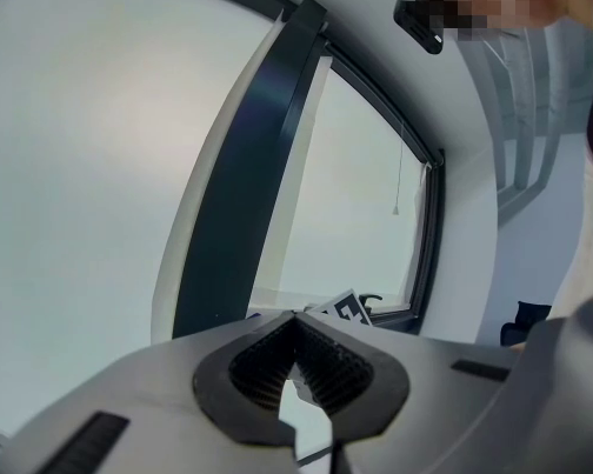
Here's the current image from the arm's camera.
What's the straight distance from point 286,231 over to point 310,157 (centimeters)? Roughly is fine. roughly 19 cm
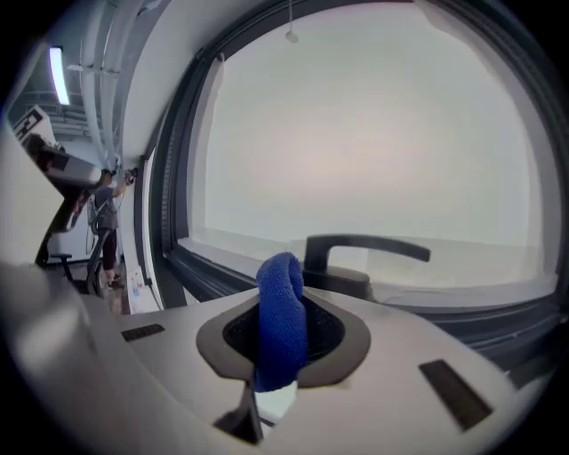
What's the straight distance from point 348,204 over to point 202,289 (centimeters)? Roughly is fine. roughly 25 cm
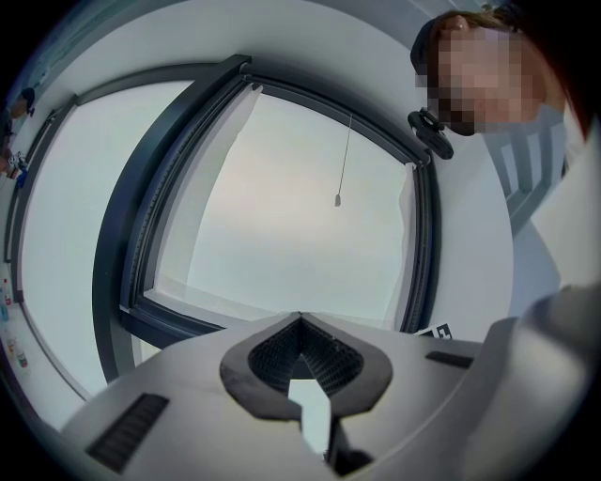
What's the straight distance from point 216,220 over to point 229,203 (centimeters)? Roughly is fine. roughly 5 cm
